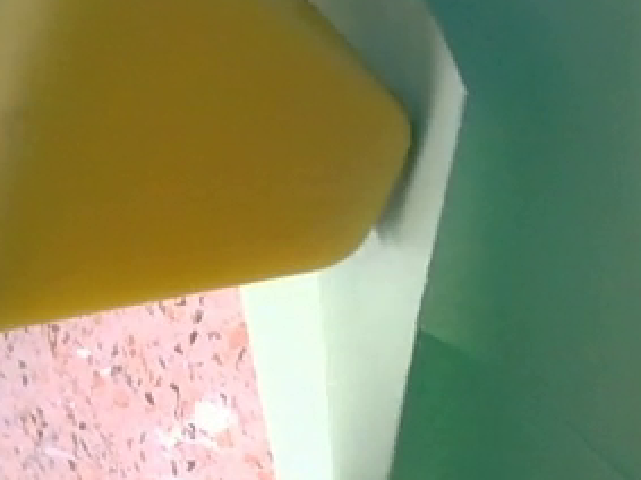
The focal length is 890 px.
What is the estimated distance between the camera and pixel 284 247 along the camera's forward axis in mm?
74

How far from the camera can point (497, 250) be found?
104mm

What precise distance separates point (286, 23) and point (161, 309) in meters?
0.103

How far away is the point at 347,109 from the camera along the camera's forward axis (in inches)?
2.74

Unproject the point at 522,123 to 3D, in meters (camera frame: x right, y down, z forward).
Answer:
(0.023, -0.014, 0.102)

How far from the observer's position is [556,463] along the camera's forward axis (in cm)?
9.9

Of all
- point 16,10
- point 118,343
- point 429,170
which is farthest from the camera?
point 118,343

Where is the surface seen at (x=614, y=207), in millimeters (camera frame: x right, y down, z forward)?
(31, -3, 93)

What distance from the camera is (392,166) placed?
77 mm

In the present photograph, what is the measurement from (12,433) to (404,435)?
0.403ft

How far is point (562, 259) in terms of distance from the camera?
9.8cm

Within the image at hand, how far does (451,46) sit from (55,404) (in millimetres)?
123

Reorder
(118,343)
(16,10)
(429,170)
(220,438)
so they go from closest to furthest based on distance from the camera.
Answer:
(16,10) < (429,170) < (220,438) < (118,343)

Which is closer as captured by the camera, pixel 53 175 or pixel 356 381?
pixel 53 175

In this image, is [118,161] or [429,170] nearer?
[118,161]

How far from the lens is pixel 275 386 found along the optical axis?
0.445 ft

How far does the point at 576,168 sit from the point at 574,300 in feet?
0.048

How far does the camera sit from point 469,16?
10.7 centimetres

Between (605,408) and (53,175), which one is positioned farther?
(605,408)

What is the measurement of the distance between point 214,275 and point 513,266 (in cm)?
4.4

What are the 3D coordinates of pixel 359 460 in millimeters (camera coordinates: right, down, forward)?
(4, 23, 94)

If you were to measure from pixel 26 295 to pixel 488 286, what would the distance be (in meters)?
0.059

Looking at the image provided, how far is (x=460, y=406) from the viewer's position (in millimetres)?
109
